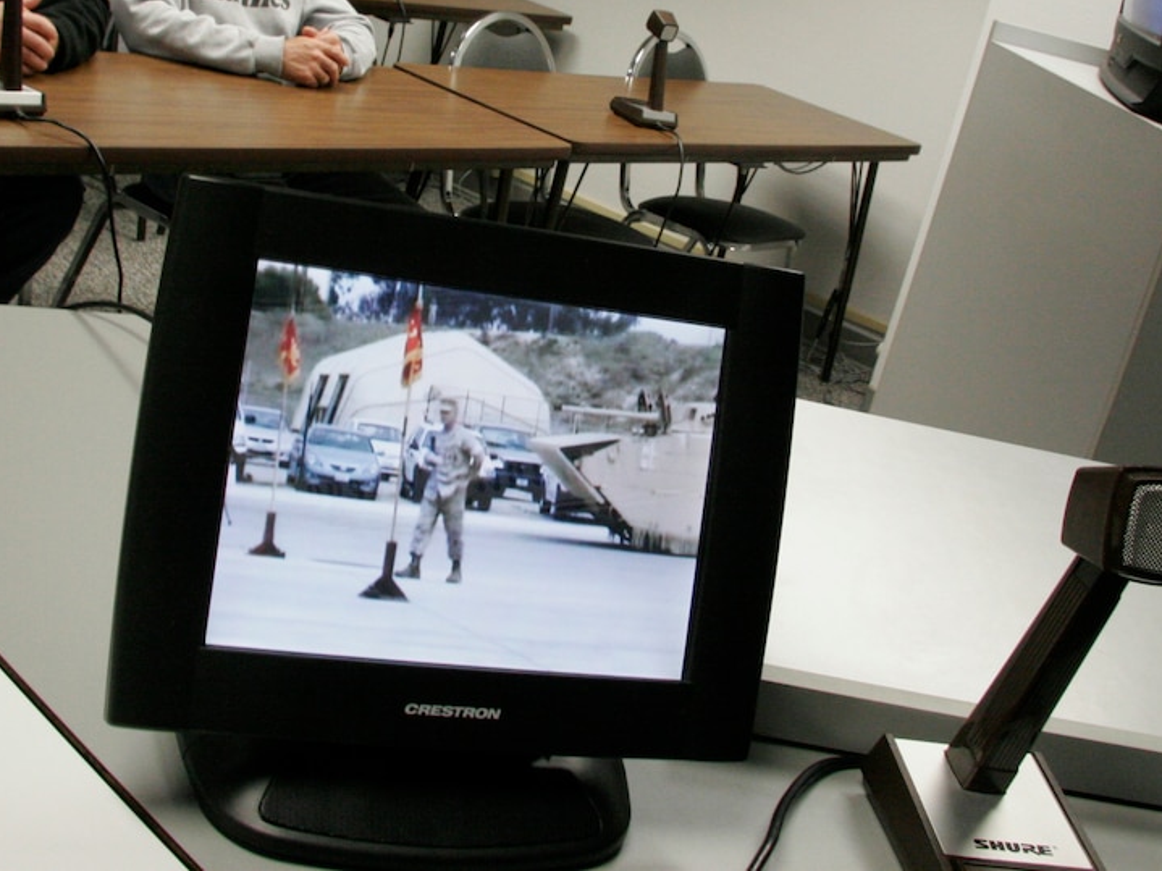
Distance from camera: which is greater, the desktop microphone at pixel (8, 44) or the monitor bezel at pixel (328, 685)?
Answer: desktop microphone
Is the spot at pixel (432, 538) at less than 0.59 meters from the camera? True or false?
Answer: false
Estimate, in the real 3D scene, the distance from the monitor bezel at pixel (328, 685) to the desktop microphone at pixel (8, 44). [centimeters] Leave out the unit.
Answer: 159.2
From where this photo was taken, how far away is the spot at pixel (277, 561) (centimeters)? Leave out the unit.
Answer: 110.1
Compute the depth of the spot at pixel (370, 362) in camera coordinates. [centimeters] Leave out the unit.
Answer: 111.1
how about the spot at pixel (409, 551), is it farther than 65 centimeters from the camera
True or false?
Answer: true
